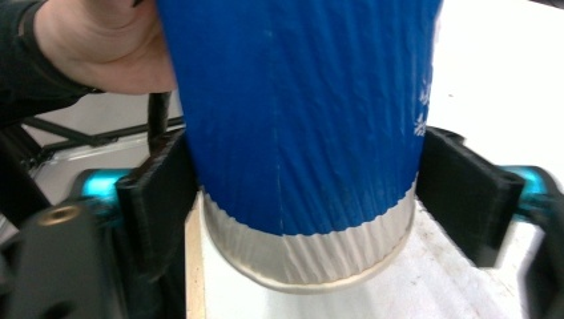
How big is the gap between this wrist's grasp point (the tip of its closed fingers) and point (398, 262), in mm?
104

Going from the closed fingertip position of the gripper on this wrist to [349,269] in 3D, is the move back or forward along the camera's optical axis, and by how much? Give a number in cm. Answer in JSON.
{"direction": "back", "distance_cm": 3.0}

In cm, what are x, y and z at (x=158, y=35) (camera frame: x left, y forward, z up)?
(6.3, 14.7, 6.4)

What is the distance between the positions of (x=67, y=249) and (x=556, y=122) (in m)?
0.340

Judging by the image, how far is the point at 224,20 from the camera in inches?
2.58

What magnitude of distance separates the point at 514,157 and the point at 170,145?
0.834 feet

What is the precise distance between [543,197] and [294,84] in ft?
0.231

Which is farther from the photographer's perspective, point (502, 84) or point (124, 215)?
point (502, 84)

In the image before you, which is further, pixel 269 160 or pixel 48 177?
pixel 48 177

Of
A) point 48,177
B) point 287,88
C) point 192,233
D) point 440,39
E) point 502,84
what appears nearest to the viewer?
point 287,88

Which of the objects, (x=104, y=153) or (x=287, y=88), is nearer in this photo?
(x=287, y=88)

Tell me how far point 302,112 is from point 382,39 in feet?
0.074

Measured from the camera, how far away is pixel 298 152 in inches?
2.65

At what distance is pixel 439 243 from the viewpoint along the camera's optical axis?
0.590 feet

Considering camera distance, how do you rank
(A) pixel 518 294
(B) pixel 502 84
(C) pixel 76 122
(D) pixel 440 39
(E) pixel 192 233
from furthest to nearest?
(C) pixel 76 122, (D) pixel 440 39, (B) pixel 502 84, (E) pixel 192 233, (A) pixel 518 294

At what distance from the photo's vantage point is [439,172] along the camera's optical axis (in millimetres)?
92

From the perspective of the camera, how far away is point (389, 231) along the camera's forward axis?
8.4 cm

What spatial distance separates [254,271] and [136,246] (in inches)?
1.31

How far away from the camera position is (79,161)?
4.863ft

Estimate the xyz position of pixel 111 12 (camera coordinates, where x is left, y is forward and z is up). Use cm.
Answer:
(7.0, 11.9, 6.1)

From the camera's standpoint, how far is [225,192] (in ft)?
0.263

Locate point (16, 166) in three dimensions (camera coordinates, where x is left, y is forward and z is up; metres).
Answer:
(0.338, 0.367, -0.009)

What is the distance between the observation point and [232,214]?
0.082 meters

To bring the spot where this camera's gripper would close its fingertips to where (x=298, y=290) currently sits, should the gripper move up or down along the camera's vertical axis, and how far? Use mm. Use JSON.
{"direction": "down", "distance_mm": 29}

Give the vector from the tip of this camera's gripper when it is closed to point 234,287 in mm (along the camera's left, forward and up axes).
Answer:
(38, 65, -71)

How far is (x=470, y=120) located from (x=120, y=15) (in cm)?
28.1

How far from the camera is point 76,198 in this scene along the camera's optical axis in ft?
0.253
